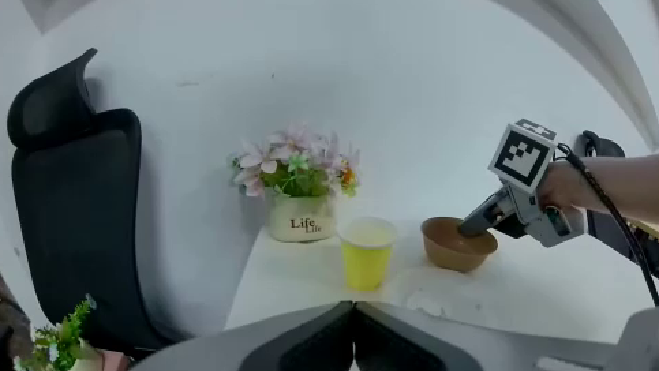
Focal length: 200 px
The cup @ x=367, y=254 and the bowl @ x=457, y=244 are nineteen centimetres apart.
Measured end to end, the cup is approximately nine centimetres.
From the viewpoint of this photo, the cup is twenty-two centimetres away.
